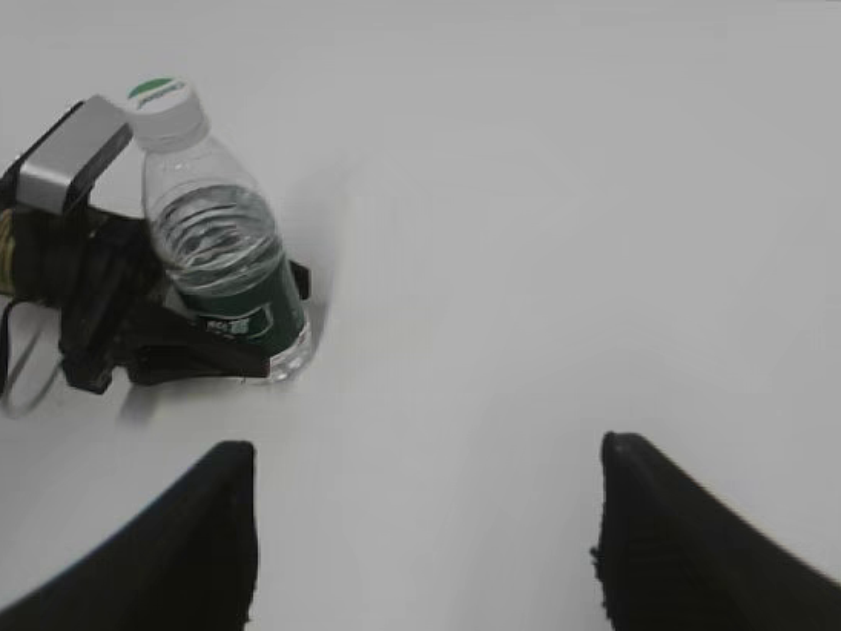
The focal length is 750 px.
Q: pointing at the white cap: required horizontal and vertical move
A: 10.6cm to the left, 2.8cm up
Q: The bottle: nearer than 21cm to the end effector's fingertips? True or false?
A: False
Q: Let me know the depth of the white cap.
A: 31.6cm
